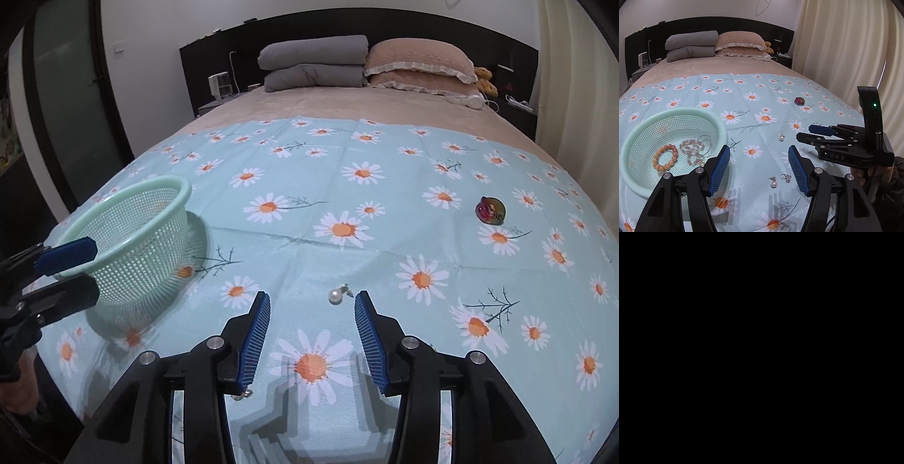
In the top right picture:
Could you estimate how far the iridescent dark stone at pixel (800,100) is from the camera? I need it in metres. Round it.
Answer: Estimated at 0.46 metres.
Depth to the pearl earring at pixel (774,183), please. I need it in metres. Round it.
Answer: Roughly 0.19 metres from the viewpoint.
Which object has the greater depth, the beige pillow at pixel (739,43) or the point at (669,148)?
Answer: The beige pillow at pixel (739,43) lies farther out.
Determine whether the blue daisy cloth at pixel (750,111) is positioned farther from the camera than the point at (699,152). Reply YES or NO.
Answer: YES
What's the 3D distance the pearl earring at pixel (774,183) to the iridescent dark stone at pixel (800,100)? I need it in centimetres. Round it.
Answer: Around 36 centimetres, point to point.
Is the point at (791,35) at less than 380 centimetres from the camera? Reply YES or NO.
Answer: YES
